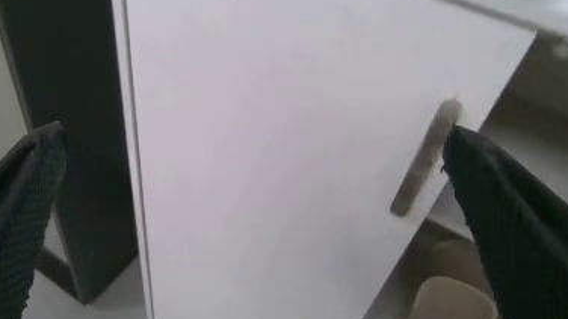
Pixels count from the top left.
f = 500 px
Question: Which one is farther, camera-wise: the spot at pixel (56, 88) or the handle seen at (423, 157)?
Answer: spot at pixel (56, 88)

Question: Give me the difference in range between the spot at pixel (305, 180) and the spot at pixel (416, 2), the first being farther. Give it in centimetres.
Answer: 12.0

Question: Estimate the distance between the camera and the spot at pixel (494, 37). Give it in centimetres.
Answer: 27.0

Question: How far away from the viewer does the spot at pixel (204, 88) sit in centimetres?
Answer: 38.0

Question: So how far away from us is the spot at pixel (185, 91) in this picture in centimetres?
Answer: 39.2

